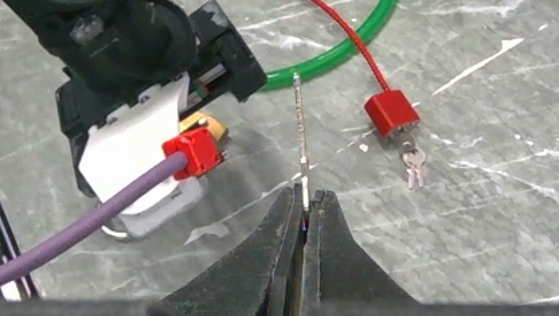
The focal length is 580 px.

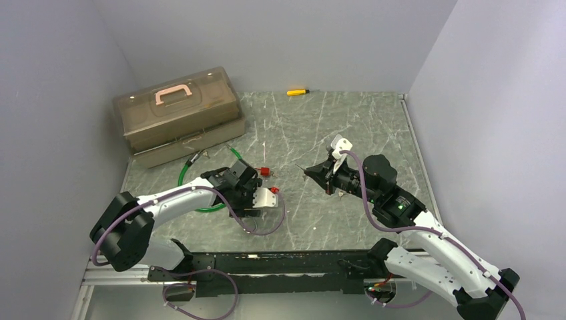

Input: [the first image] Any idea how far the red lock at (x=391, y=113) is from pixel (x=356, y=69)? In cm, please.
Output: 6.8 cm.
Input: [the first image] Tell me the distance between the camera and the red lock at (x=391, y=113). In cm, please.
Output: 43.8 cm.
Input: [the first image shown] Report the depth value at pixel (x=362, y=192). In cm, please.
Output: 43.7 cm.
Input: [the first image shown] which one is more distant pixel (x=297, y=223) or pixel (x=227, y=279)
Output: Pixel (x=297, y=223).
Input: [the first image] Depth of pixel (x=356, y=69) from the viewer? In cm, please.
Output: 48.8 cm.
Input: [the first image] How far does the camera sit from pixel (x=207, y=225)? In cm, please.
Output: 43.8 cm.
